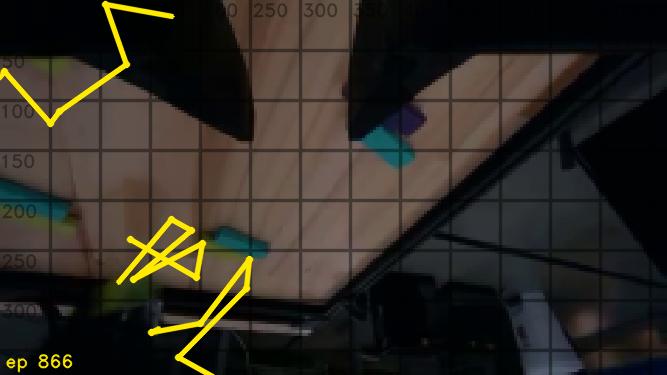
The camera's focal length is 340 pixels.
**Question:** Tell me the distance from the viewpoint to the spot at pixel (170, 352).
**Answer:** 96.2 in

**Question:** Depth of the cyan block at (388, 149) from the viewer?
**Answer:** 12.5 in

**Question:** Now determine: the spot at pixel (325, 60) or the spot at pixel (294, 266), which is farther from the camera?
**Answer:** the spot at pixel (294, 266)

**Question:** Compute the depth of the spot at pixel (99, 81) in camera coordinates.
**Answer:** 10.3 in

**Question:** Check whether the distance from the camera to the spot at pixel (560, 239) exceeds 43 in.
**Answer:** yes

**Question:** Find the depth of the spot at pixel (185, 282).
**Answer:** 21.3 in

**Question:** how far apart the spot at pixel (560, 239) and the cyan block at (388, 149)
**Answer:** 96.4 in

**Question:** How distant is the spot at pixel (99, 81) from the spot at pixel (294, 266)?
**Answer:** 13.9 in

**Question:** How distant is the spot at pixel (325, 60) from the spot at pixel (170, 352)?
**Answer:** 110.7 in

